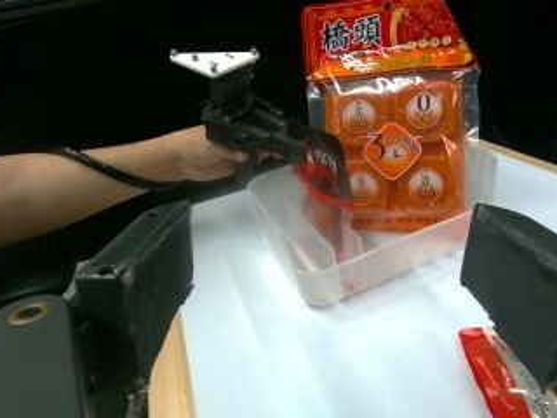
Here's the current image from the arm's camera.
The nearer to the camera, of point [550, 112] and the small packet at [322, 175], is the small packet at [322, 175].
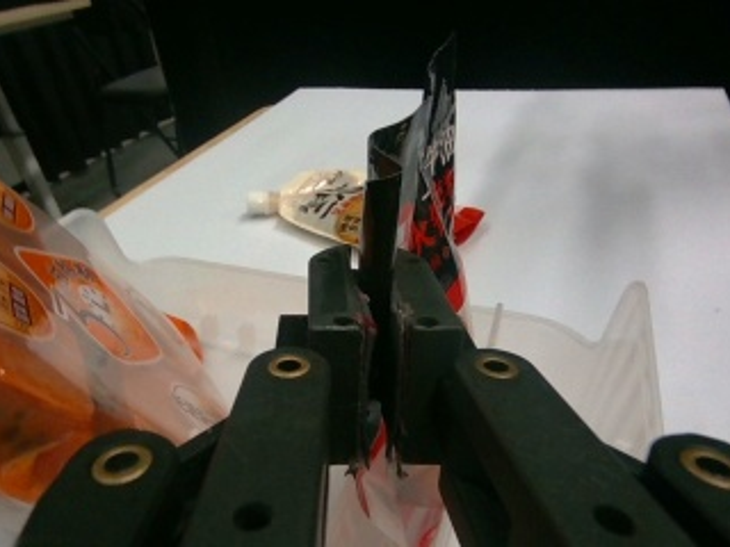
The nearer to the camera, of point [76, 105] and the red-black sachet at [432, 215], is the red-black sachet at [432, 215].
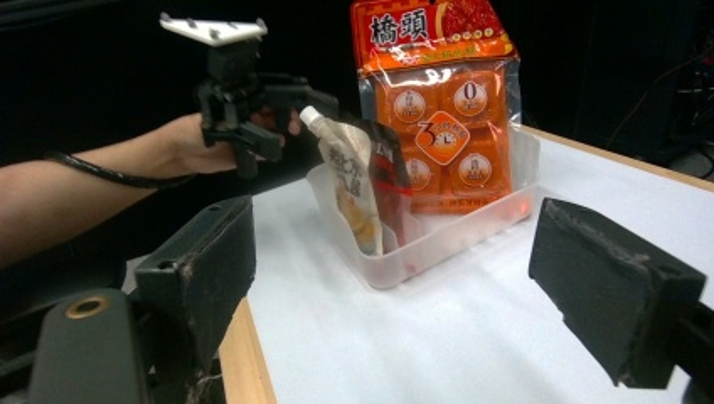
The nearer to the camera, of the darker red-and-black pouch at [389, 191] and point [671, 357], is point [671, 357].
